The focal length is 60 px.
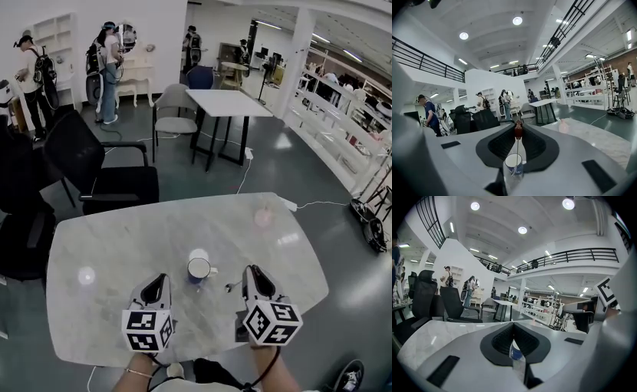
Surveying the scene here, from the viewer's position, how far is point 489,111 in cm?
122.7

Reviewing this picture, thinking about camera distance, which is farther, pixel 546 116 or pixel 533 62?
pixel 533 62

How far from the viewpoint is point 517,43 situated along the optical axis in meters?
4.695

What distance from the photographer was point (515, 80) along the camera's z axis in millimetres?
3664

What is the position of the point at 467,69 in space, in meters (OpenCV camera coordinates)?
(-5.475, -3.225, 6.091)

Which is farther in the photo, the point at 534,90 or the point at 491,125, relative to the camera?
the point at 534,90

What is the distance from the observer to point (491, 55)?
5756mm

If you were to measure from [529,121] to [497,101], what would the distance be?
6.873ft

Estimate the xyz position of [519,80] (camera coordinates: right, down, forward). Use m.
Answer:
(0.306, -1.037, 3.672)

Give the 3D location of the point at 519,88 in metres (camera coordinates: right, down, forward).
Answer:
(0.253, -0.549, 3.648)

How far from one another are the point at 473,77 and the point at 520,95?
10.519ft

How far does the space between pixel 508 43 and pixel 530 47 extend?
82.09 inches

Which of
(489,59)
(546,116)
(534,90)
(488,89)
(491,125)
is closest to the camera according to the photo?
(491,125)

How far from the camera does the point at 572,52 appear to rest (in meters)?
1.734

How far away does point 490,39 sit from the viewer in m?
3.962

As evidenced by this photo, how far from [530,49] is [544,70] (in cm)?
299.7

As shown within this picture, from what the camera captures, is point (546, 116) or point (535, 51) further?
point (535, 51)

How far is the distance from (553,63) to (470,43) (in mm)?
6459

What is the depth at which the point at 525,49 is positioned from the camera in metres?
5.597

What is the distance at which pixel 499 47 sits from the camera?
16.236 feet

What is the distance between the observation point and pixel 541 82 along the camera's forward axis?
5.427 metres

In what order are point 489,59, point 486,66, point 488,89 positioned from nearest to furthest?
point 488,89 < point 489,59 < point 486,66

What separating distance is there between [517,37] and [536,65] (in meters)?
3.038
